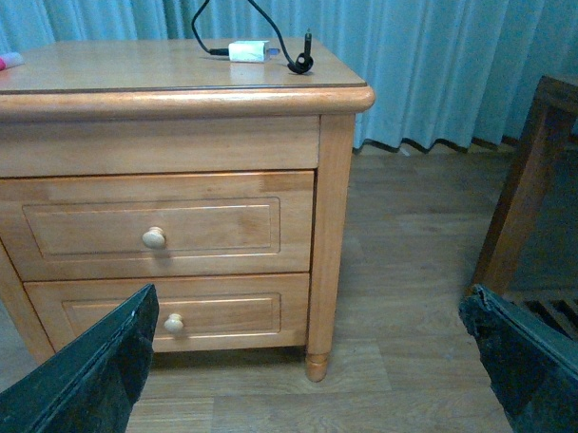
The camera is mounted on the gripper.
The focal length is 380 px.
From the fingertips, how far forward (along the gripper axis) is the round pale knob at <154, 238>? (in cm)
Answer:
around 28.2 centimetres
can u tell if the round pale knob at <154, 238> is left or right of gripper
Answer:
left
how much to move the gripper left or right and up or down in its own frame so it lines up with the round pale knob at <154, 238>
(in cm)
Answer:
14.6 centimetres to the left; 17.6 centimetres down
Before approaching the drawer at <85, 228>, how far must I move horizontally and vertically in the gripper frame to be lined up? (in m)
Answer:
0.232 metres to the left; 0.172 metres down
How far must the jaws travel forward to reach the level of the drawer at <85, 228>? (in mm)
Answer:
around 297 millimetres
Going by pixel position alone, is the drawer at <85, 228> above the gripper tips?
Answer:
yes
